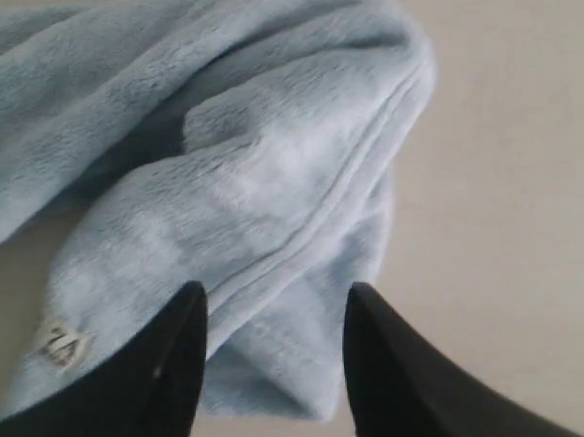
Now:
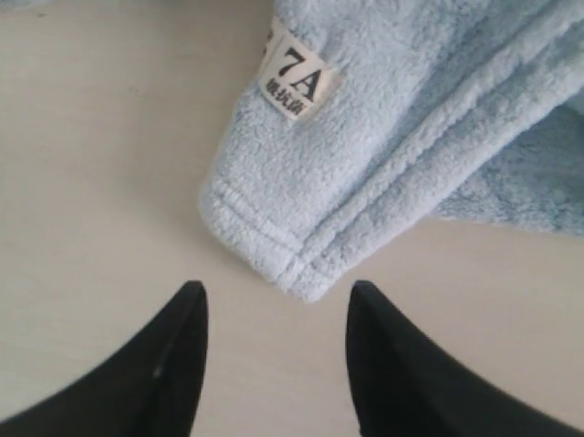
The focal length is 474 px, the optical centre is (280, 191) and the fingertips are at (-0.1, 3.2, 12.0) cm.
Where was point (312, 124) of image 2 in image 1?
[75, 371]
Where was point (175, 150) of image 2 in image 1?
out of view
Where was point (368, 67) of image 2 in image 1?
[108, 337]
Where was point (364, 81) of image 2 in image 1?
[106, 345]
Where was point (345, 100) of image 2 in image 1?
[94, 357]
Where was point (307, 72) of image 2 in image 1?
[68, 342]
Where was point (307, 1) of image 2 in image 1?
[66, 299]
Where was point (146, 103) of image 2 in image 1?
out of view
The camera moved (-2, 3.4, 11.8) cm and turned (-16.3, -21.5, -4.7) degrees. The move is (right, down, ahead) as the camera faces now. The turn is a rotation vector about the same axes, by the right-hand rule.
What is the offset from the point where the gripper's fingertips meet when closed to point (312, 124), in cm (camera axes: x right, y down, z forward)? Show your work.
Same point in image 1: (75, 371)
Lens distortion: small
Without the rotation = (75, 371) rotated by (16.3, 21.5, 4.7) degrees = (264, 211)
Disparity in y = 211 - 124 = 87 px
Pixels from centre = 211 - 191 = 20 px
Depth = (focal length * move down - pixels from centre * move ahead) / disparity = (474 * 3.4 - 20 * 11.8) / 87 = (1611.6 - 236) / 87 = 1375.6 / 87 = 15.8 cm
Right of the camera = (x - centre x) * depth / focal length = (312 - 280) * 15.8 / 474 = 1.1 cm
Down from the camera = (y - centre y) * depth / focal length = (124 - 191) * 15.8 / 474 = -2.2 cm
Offset = (right, down, depth) - fingertips = (1.1, -2.2, 15.8) - (-0.1, 3.2, 12.0) = (1.2, -5.4, 3.8) cm
Between the fingers? no
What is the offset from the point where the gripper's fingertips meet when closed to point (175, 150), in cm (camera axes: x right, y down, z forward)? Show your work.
Same point in image 1: out of view, so can't triangulate
Depth by eye ≈ 19.3 cm
Right of the camera = (x - centre x) * depth / focal length = (175 - 280) * 19.3 / 474 = -4.3 cm
Down from the camera = (y - centre y) * depth / focal length = (150 - 191) * 19.3 / 474 = -1.7 cm
Offset = (right, down, depth) - fingertips = (-4.3, -1.7, 19.3) - (-0.1, 3.2, 12.0) = (-4.2, -4.9, 7.3) cm
Between the fingers? no
